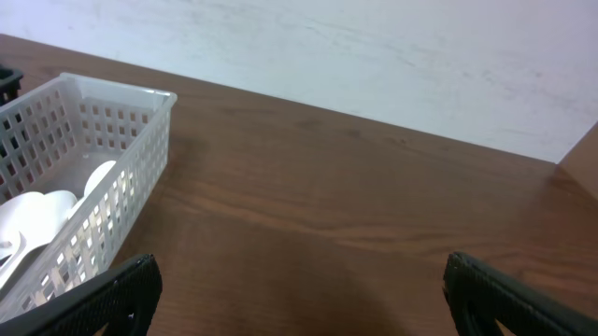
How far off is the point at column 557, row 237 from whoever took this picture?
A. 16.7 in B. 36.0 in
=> A
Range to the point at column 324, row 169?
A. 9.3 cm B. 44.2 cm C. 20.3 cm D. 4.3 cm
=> B
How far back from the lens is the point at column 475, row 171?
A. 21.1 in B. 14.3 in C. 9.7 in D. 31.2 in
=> A
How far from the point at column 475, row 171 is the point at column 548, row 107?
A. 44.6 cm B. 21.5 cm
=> B
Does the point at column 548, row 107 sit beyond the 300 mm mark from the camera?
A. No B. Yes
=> B
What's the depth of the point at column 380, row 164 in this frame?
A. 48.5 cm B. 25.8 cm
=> A
